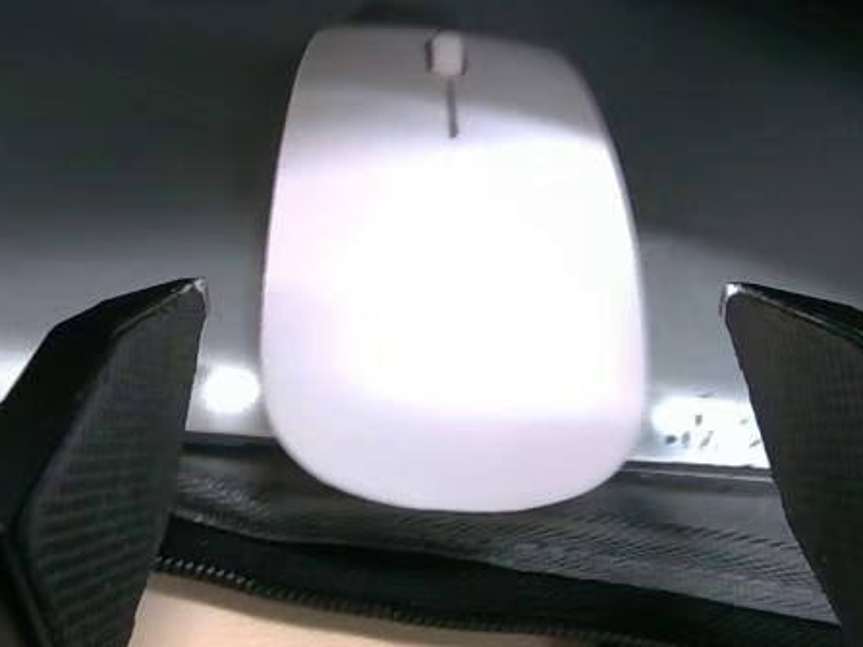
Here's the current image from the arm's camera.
### Confirm or deny: the white mouse is wider than 0.03 meters.
1: No 2: Yes
2

### Checking: how far is the white mouse from my camera right now?
1: 0.033 meters 2: 0.114 meters 3: 0.211 meters 4: 0.062 meters
2

